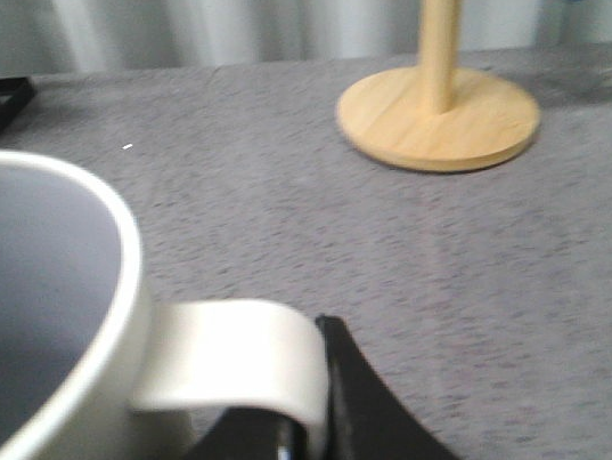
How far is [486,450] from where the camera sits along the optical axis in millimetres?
192

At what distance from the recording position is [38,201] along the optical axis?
0.10 meters

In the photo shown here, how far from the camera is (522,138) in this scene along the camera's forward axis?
0.33 metres

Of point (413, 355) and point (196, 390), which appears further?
point (413, 355)

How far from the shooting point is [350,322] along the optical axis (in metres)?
0.24

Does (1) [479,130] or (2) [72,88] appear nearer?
(1) [479,130]

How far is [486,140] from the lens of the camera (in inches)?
13.00

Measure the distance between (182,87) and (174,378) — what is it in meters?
0.41

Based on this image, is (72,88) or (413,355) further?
(72,88)

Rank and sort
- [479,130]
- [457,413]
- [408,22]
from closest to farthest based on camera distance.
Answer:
[457,413]
[479,130]
[408,22]

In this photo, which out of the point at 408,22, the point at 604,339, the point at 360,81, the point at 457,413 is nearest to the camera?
the point at 457,413

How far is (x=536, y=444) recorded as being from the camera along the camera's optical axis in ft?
0.63

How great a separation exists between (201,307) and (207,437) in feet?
0.07

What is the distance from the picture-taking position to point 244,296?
0.26 m

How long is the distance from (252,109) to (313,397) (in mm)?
353

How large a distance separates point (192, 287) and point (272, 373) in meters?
0.19

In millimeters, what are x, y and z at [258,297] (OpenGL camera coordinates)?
(-22, -31, -258)

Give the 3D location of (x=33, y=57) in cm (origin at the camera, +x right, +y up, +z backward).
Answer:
(-23.9, 15.1, -49.1)

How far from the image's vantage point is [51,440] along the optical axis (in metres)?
0.06

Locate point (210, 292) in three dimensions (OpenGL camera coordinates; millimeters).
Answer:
(-45, -29, -262)

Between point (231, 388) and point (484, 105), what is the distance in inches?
12.95

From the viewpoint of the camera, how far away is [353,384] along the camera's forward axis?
0.09 metres

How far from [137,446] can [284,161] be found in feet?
0.91
